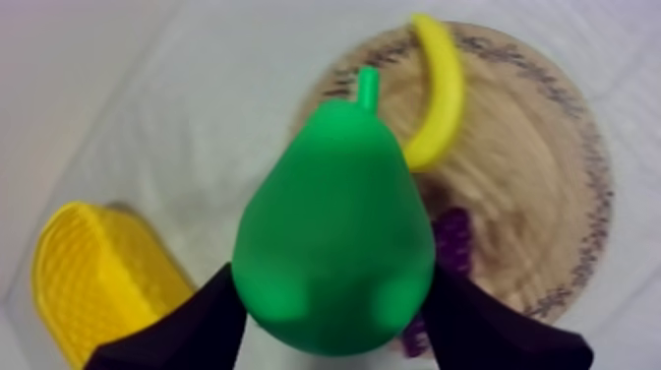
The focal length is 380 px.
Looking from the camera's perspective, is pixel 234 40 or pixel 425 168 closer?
pixel 425 168

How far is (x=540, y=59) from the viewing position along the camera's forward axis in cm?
32.0

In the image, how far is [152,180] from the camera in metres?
0.443

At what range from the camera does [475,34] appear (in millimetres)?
339

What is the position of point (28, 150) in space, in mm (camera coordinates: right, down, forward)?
(-413, -52, 396)

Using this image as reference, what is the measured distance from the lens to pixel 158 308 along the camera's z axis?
1.048 feet

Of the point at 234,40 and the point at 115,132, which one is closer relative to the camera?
the point at 234,40

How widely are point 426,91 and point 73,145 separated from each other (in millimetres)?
482

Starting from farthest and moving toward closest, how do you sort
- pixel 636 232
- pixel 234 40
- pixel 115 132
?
1. pixel 115 132
2. pixel 234 40
3. pixel 636 232

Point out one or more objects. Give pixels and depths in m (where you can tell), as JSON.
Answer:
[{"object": "green pear", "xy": [334, 236]}, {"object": "basket", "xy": [92, 281], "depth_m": 0.434}, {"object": "board", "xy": [551, 177], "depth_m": 0.323}]

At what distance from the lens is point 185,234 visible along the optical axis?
1.410 feet

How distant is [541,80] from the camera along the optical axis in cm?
32.2

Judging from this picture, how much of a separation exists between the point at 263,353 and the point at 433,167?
278 millimetres

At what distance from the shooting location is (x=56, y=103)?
387 mm

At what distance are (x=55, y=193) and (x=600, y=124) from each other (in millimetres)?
738

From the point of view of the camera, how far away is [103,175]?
46.6cm

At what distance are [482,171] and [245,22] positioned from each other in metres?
0.313

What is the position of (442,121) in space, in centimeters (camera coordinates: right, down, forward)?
(9.8, -5.8, 31.9)
